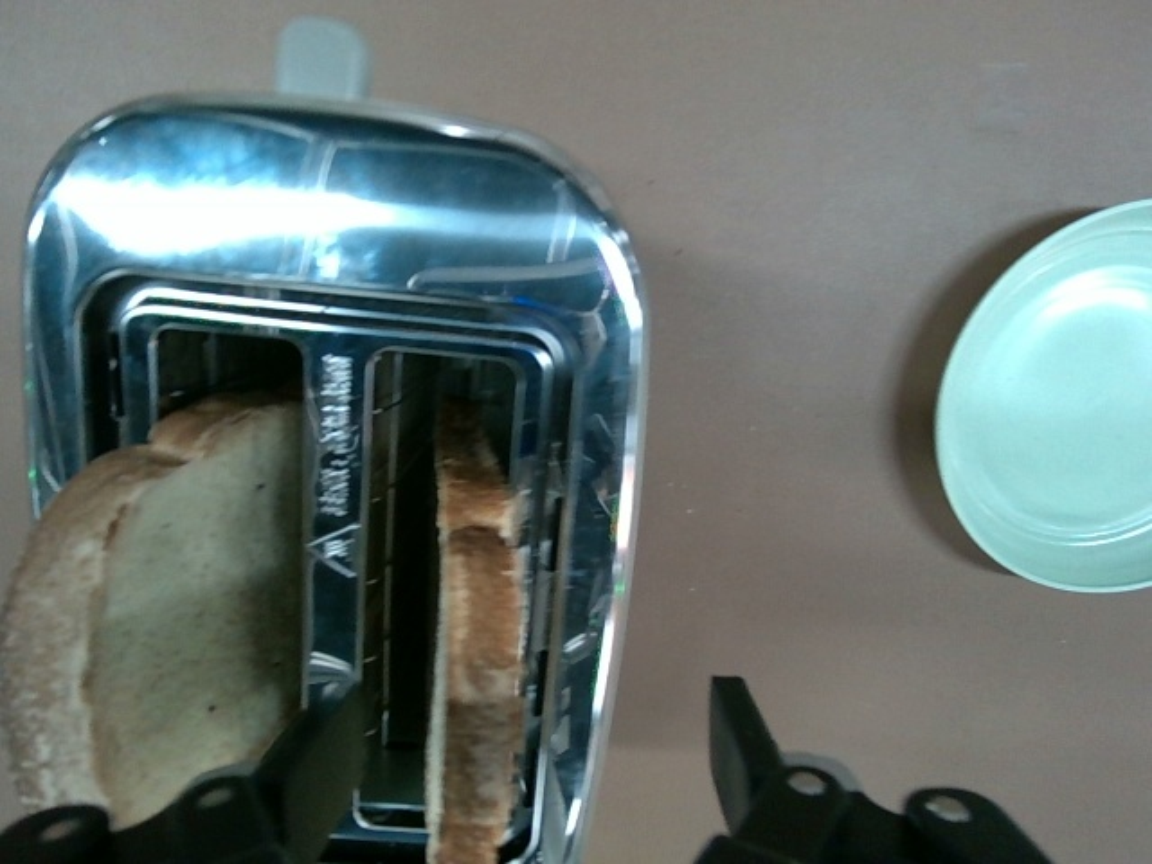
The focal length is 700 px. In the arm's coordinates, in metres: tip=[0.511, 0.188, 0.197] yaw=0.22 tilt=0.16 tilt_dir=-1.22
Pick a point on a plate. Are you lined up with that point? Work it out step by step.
Plate: at (1046, 387)
Where the gripper would land: (541, 645)
Gap right in the picture ≈ 0.254 m
Gap up in the picture ≈ 0.035 m
Picture right, in the arm's axes = (cos(yaw), sin(yaw)) = (cos(0.22), sin(0.22)) = (0.976, 0.218)
Picture up, in the arm's axes = (-sin(yaw), cos(yaw)) = (-0.218, 0.976)
Move = gap right × picture right + gap up × picture up = 0.254 × (0.976, 0.218) + 0.035 × (-0.218, 0.976) = (0.240, 0.090) m
Target = tip + move = (0.511, 0.188) + (0.240, 0.090) = (0.751, 0.278) m
Length of the move = √(0.240² + 0.090²) = 0.256 m
Lined up (within 0.02 m)? 0.256 ≥ 0.02, so no
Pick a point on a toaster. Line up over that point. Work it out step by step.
Toaster: at (369, 260)
Where the gripper would land: (541, 645)
Gap right in the picture ≈ -0.037 m
Gap up in the picture ≈ 0.102 m
Picture right, in the arm's axes = (cos(yaw), sin(yaw)) = (cos(0.22), sin(0.22)) = (0.976, 0.218)
Picture up, in the arm's axes = (-sin(yaw), cos(yaw)) = (-0.218, 0.976)
Move = gap right × picture right + gap up × picture up = -0.037 × (0.976, 0.218) + 0.102 × (-0.218, 0.976) = (-0.058, 0.091) m
Target = tip + move = (0.511, 0.188) + (-0.058, 0.091) = (0.453, 0.279) m
Length of the move = √((-0.058)² + 0.091²) = 0.108 m
Lined up to begin with (within 0.02 m)? 0.108 ≥ 0.02, so no
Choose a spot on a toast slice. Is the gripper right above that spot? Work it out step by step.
Toast slice: at (477, 702)
Where the gripper would land: (541, 645)
Gap right in the picture ≈ -0.011 m
Gap up in the picture ≈ 0.013 m, after correcting for the viewing angle (in raw pixels, the point is below the landing spot)
Picture right, in the arm's axes = (cos(yaw), sin(yaw)) = (cos(0.22), sin(0.22)) = (0.976, 0.218)
Picture up, in the arm's axes = (-sin(yaw), cos(yaw)) = (-0.218, 0.976)
Move = gap right × picture right + gap up × picture up = -0.011 × (0.976, 0.218) + 0.013 × (-0.218, 0.976) = (-0.014, 0.010) m
Target = tip + move = (0.511, 0.188) + (-0.014, 0.010) = (0.497, 0.198) m
Length of the move = √((-0.014)² + 0.010²) = 0.017 m
Lined up (within 0.02 m)? 0.017 < 0.02, so yes
